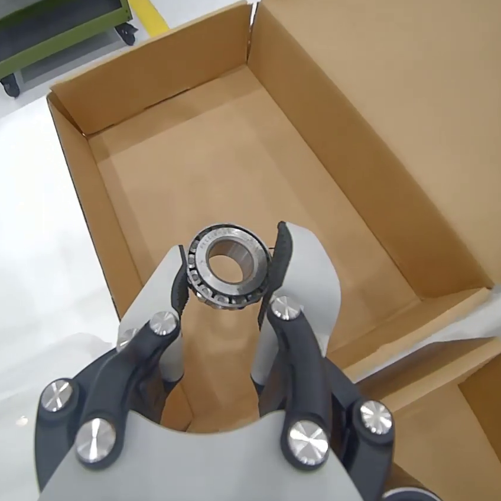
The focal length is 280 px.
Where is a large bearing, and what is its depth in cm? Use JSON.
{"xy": [236, 242], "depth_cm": 12.2}
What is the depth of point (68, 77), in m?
0.249
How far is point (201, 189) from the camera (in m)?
0.271
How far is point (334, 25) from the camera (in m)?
0.226
